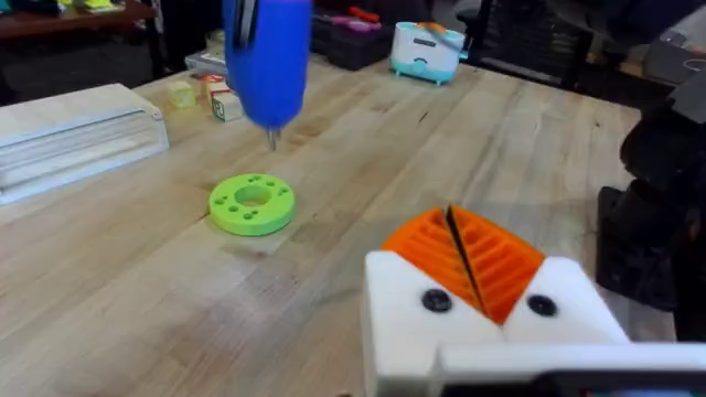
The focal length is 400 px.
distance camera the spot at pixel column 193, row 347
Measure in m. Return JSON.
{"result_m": 0.304}
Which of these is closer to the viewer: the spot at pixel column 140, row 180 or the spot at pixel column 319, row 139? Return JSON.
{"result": "spot at pixel column 140, row 180"}
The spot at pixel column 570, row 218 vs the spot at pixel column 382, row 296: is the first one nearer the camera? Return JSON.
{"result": false}
